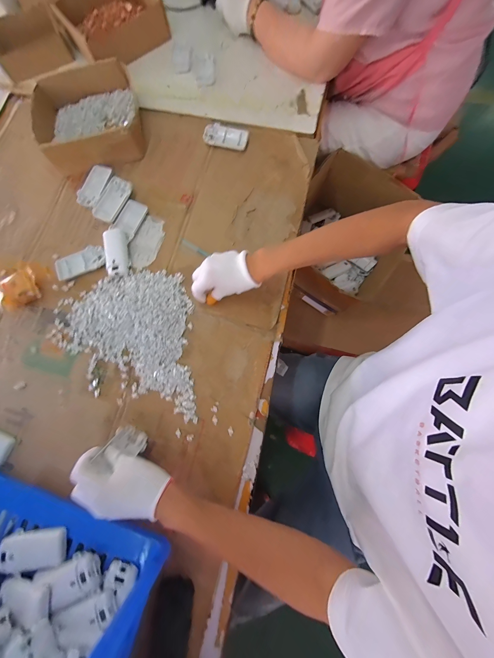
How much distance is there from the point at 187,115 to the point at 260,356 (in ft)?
1.854

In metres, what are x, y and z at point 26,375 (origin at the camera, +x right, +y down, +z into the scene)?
(-0.400, 0.084, 0.458)

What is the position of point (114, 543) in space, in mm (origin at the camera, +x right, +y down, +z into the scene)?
(-199, 322, 378)

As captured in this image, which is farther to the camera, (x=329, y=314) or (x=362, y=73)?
(x=329, y=314)

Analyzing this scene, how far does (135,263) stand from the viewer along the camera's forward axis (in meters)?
0.499

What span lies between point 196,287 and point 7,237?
43.1 centimetres

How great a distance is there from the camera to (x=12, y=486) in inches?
16.09

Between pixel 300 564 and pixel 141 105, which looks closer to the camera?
pixel 300 564

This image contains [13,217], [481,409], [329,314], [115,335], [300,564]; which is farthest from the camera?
[329,314]

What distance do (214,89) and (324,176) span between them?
36.5 centimetres

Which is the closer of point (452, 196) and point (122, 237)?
point (122, 237)

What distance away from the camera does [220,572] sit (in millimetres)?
394

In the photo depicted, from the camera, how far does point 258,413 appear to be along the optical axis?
1.452 feet

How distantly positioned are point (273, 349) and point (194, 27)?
2.640 ft

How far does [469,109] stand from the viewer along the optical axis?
1.182m

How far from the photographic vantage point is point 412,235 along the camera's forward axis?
342mm

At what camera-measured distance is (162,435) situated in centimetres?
43.0

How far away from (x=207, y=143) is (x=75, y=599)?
2.622 ft

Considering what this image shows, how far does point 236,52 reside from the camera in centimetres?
59.2

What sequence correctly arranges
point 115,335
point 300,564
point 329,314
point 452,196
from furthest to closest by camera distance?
1. point 452,196
2. point 329,314
3. point 115,335
4. point 300,564

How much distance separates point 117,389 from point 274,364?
28.2 cm

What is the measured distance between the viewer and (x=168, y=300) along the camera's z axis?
1.512 feet

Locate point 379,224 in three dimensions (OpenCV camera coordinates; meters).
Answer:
(0.195, -0.154, 0.370)
